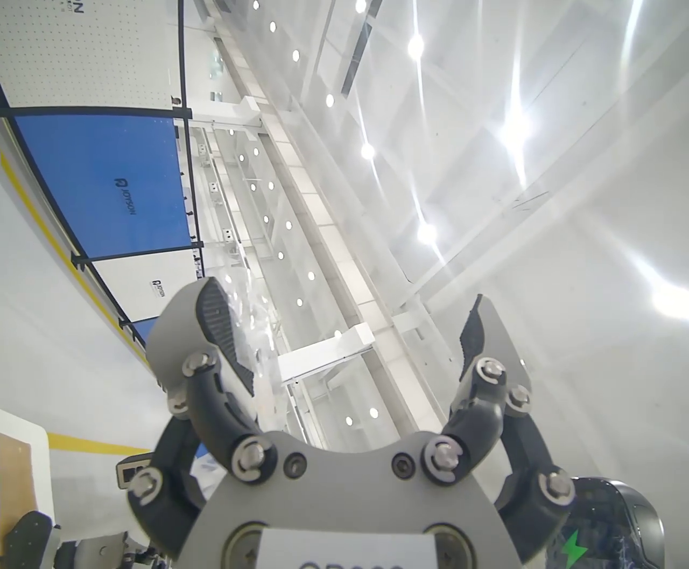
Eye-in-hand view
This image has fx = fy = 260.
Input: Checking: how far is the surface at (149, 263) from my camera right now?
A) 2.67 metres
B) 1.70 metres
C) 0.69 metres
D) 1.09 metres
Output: A
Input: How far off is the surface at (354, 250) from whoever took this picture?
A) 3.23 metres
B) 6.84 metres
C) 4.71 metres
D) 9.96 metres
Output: D
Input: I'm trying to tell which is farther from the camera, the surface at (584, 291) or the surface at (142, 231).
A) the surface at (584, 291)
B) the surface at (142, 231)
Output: A
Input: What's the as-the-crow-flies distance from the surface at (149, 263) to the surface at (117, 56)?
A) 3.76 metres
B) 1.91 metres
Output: B
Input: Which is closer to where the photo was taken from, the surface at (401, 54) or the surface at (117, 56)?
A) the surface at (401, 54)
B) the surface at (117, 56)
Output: B
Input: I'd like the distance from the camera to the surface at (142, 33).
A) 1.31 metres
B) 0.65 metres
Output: A
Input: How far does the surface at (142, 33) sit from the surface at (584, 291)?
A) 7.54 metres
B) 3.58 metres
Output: A
